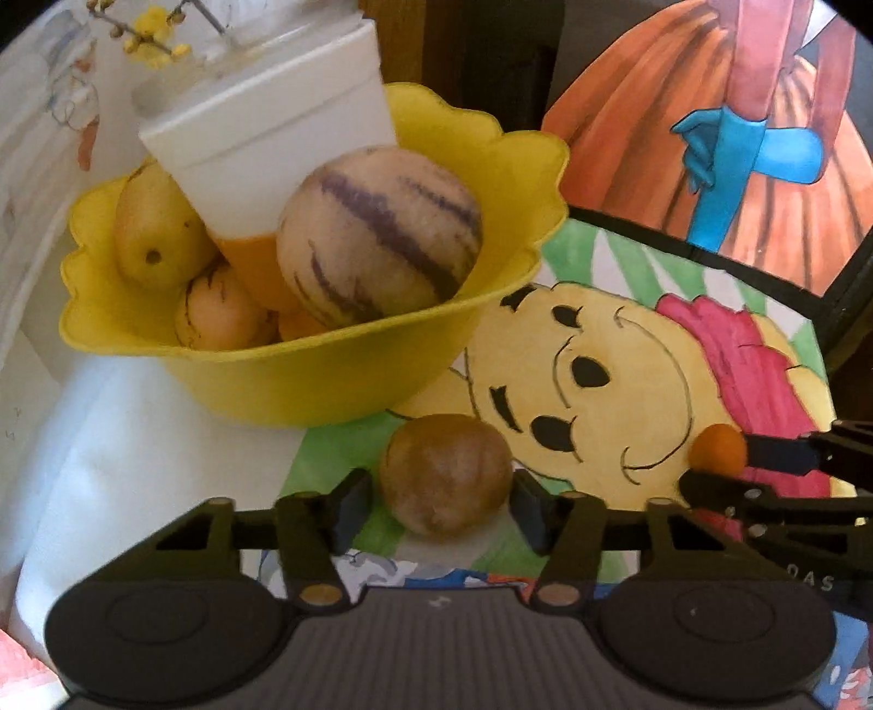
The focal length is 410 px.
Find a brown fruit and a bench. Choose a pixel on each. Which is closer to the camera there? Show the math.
Brown fruit: pixel (445, 472), depth ≈ 12.7 cm
Bench: pixel (126, 447), depth ≈ 15.6 cm
Comparison: 12.7 < 15.6
Answer: brown fruit
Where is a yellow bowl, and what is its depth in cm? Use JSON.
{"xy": [327, 376], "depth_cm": 11.3}
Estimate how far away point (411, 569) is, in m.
0.136
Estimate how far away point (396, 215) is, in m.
0.079
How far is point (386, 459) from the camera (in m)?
0.138
